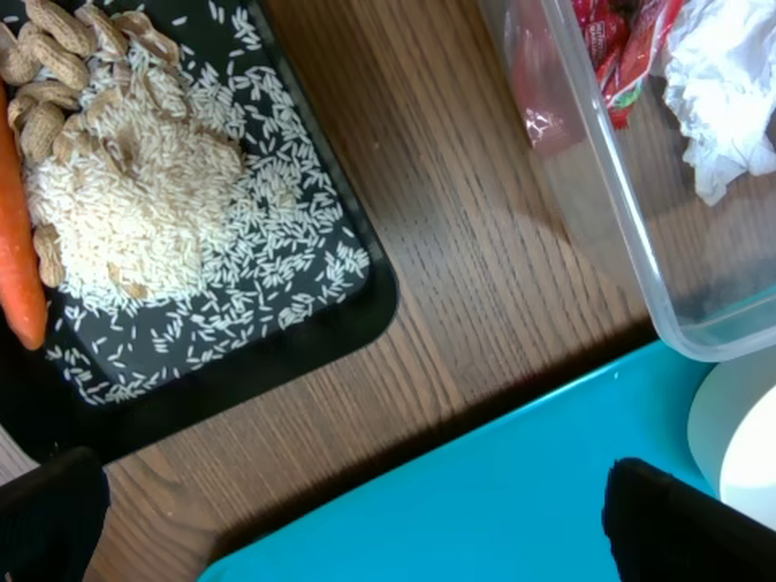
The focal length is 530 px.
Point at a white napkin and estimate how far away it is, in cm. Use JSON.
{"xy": [734, 37], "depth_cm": 20.3}
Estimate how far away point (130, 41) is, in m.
0.216
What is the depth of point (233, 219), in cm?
24.1
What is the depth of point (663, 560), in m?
0.079
